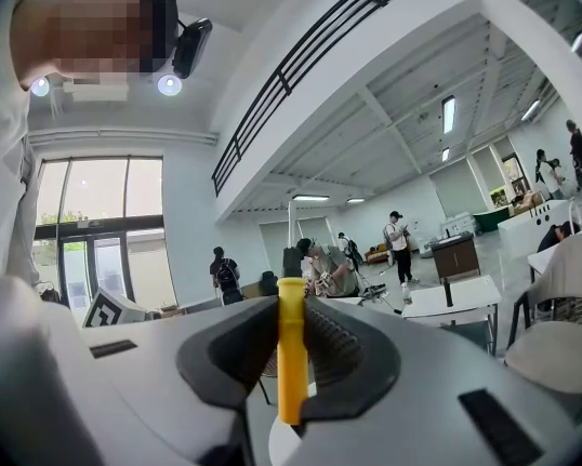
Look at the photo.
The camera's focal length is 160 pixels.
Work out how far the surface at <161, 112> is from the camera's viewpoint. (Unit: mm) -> approximately 2676 mm
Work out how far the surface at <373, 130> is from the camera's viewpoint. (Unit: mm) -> approximately 2083 mm
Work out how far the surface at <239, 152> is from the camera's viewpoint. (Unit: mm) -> approximately 2749 mm
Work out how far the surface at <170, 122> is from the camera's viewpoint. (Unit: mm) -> approximately 2985 mm
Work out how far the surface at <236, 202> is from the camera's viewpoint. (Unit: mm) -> approximately 2957 mm
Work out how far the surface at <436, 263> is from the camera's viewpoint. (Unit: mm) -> approximately 2401 mm
